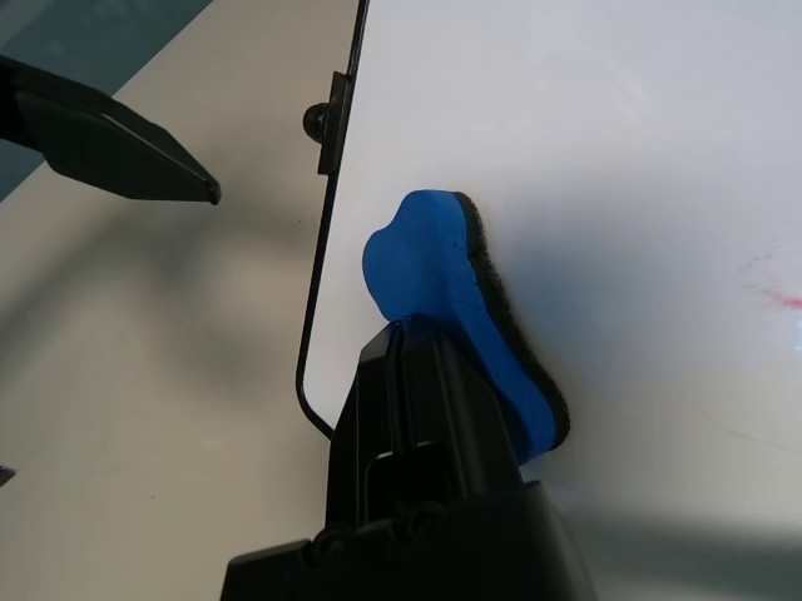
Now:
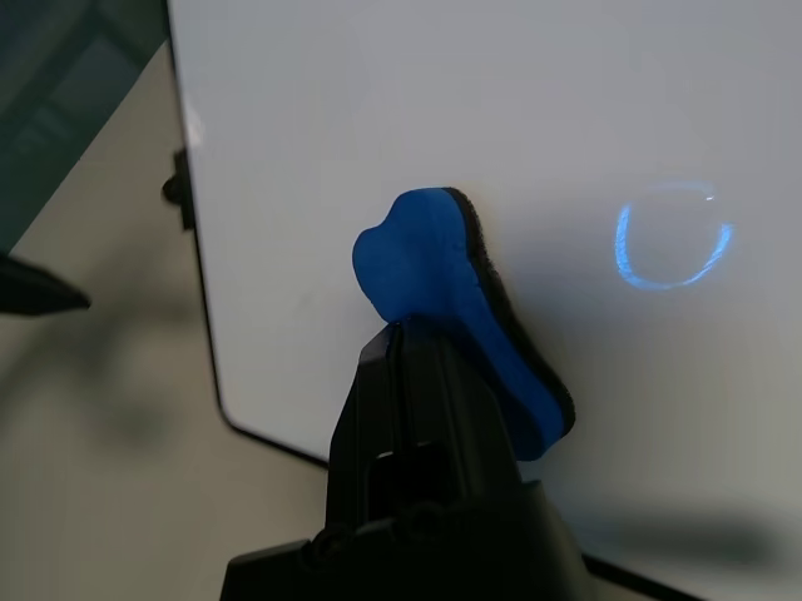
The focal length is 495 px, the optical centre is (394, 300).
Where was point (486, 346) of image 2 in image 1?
moved
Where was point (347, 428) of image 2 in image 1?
on the gripper
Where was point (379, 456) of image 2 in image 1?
on the gripper
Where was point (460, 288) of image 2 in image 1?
moved
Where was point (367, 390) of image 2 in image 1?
on the gripper
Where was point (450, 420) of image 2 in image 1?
on the gripper
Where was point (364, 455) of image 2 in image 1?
on the gripper
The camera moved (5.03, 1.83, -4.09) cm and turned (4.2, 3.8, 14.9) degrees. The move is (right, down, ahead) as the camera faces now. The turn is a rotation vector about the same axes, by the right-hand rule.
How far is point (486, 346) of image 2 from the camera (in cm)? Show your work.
Match in image 1: it moved, so can't triangulate
Depth ~ 11.3 cm
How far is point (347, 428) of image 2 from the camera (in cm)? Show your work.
Match in image 1: it moves with the camera, so can't triangulate
Depth ~ 8.8 cm
